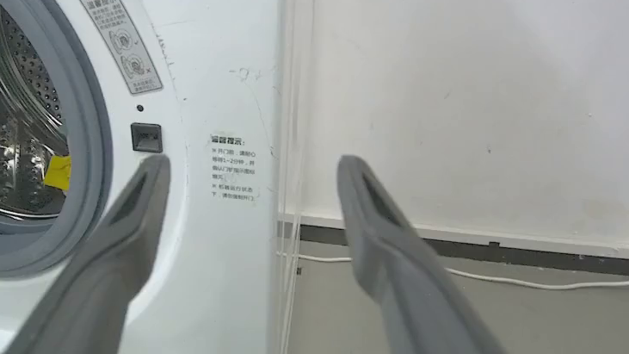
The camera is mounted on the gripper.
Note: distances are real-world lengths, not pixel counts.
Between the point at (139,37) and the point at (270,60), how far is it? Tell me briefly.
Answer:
Just about 9.1cm.
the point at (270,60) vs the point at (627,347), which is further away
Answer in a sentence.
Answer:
The more distant is the point at (627,347).
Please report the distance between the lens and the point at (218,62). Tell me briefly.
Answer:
26.5cm, roughly.
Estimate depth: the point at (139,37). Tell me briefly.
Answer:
27.3cm or so.
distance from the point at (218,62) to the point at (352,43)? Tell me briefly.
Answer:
Roughly 47.2cm.
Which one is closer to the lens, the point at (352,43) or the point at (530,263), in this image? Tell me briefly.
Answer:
The point at (352,43), it seems.
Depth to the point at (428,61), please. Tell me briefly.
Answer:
Roughly 71.2cm.
